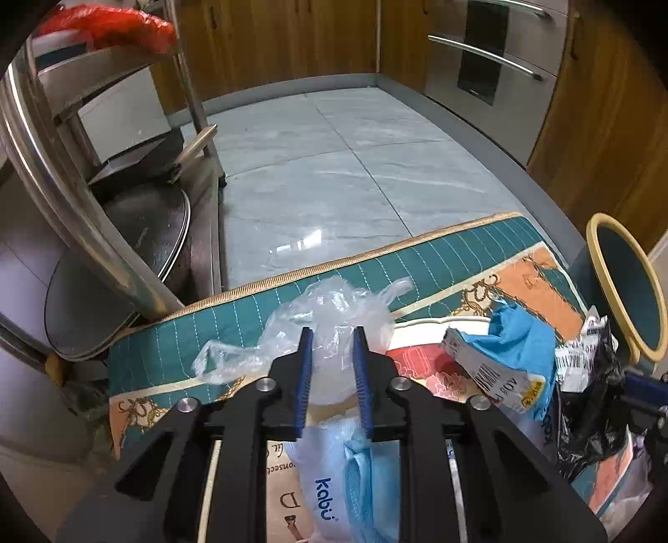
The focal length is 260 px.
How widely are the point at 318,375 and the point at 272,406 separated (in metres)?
0.053

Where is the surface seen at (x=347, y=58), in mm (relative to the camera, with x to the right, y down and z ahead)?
(87, -1171, 1031)

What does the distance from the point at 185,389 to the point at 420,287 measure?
0.212 m

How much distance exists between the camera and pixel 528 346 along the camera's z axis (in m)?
0.091

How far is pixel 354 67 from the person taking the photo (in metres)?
1.083

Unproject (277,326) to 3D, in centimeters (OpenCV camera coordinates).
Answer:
(-3.1, 3.0, 14.5)

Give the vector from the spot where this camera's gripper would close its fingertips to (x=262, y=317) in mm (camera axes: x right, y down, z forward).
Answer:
(-54, 0, 67)

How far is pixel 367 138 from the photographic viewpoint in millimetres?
812

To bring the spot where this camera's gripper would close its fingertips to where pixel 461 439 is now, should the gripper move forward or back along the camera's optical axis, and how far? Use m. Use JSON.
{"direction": "back", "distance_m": 0.072}

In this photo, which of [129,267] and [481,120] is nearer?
[129,267]

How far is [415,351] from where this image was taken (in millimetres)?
151

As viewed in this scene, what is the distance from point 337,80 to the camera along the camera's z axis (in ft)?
3.730

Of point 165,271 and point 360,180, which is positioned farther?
point 360,180

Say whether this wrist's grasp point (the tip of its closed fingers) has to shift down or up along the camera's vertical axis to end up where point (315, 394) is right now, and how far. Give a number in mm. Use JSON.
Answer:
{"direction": "down", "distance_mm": 27}

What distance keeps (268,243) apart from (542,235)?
748mm

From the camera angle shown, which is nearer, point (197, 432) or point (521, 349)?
point (197, 432)

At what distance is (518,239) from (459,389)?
0.203 m

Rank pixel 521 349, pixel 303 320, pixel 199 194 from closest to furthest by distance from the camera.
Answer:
pixel 521 349
pixel 303 320
pixel 199 194

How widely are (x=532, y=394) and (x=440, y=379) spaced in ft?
0.194

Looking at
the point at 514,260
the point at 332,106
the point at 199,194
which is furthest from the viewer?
the point at 332,106

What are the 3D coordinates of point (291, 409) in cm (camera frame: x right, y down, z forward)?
(-1.2, 4.1, 6.9)

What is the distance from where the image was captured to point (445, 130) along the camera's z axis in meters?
0.857

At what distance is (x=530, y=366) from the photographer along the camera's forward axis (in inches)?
3.38

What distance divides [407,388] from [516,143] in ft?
2.712

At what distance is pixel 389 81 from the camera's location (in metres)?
1.070

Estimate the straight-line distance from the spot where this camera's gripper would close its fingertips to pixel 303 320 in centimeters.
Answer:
2.2

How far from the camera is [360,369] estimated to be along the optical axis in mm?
91
